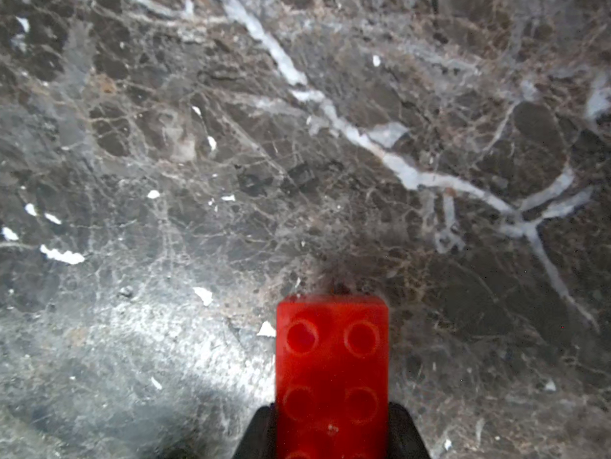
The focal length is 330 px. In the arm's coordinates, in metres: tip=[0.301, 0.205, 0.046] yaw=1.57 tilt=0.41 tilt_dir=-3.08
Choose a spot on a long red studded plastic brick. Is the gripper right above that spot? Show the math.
Long red studded plastic brick: at (331, 394)
Going straight down, the gripper lands at: (327, 422)
Offset right in the image ≈ 0.001 m
Offset up in the image ≈ 0.012 m
Image right, in the arm's axes = (cos(yaw), sin(yaw)) = (cos(1.57), sin(1.57)) = (0.001, 1.000)
Image up, in the arm's axes = (-sin(yaw), cos(yaw)) = (-1.000, 0.001)
Move = offset right · image right + offset up · image up = 0.001 · (0.001, 1.000) + 0.012 · (-1.000, 0.001) = (-0.012, 0.001) m
Goal = tip + move = (0.301, 0.205) + (-0.012, 0.001) = (0.289, 0.206) m
Distance to move = √((-0.012)² + 0.001²) = 0.012 m
Lined up (within 0.02 m)? 0.012 < 0.02, so yes
